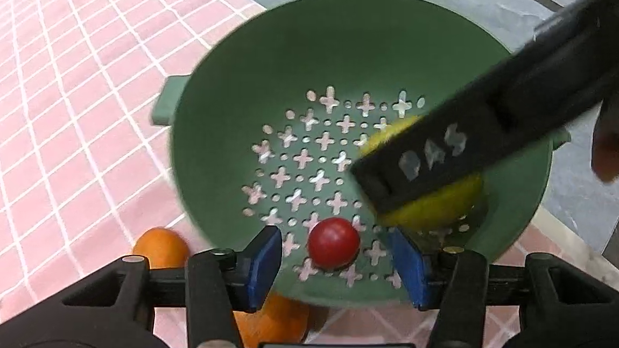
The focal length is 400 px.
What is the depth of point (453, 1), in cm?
102.9
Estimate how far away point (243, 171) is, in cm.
25.2
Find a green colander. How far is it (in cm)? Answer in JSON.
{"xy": [281, 59], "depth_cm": 26.0}
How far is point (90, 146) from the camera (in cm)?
28.5
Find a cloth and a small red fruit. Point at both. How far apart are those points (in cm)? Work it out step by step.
Cloth: pixel (39, 80), depth ≈ 33.5 cm
Small red fruit: pixel (333, 243), depth ≈ 21.1 cm
Gap in the image plane ≈ 33.5 cm
Depth gap = 33.5 − 21.1 = 12.4 cm
Total distance = √(gap in the image plane² + depth gap²) = √(33.5² + 12.4²) = 35.7 cm
